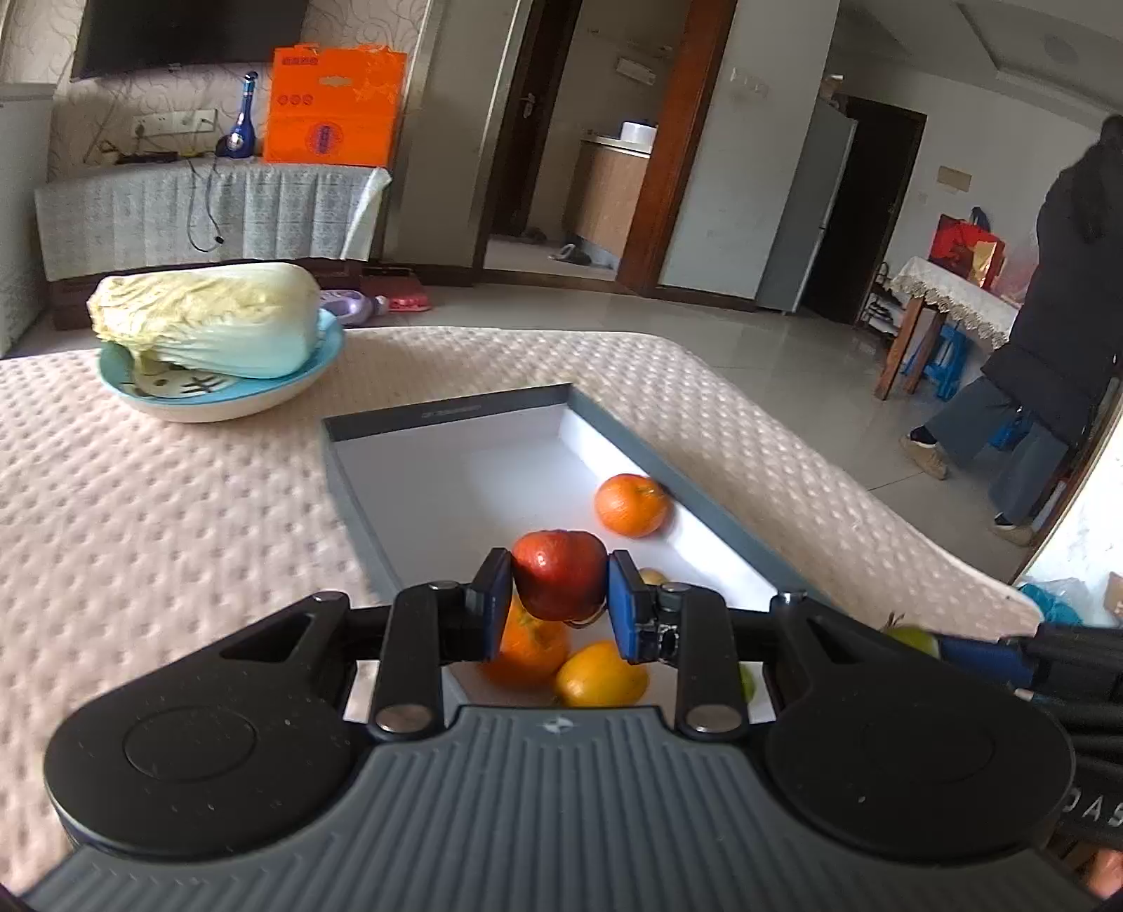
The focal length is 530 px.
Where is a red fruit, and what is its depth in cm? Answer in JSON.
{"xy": [559, 568], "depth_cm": 14.3}
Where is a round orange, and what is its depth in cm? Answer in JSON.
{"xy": [629, 504], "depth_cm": 28.4}
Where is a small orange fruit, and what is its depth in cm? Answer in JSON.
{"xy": [594, 675], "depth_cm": 18.2}
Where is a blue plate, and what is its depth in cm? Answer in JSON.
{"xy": [216, 400], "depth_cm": 27.1}
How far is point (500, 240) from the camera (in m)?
3.123
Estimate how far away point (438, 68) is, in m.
1.593
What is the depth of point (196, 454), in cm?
27.0
